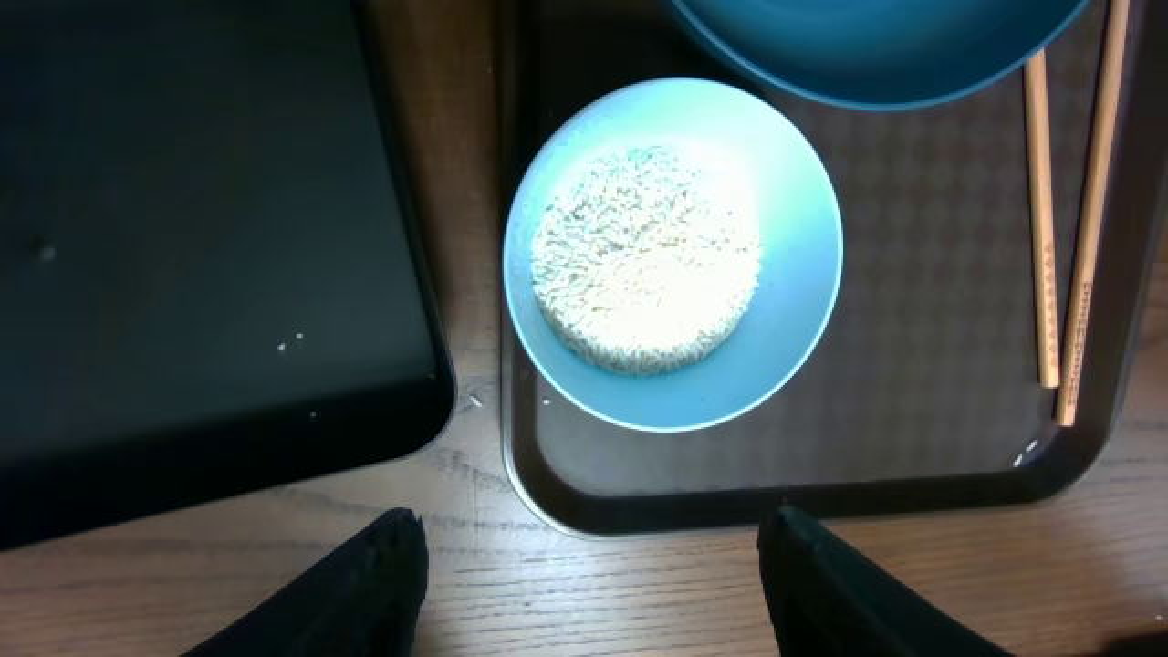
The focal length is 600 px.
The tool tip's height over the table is 159 millimetres.
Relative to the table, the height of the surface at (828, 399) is 0 millimetres.
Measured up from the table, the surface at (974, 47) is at 37 millimetres.
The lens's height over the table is 245 millimetres.
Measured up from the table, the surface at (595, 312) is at 16 millimetres.
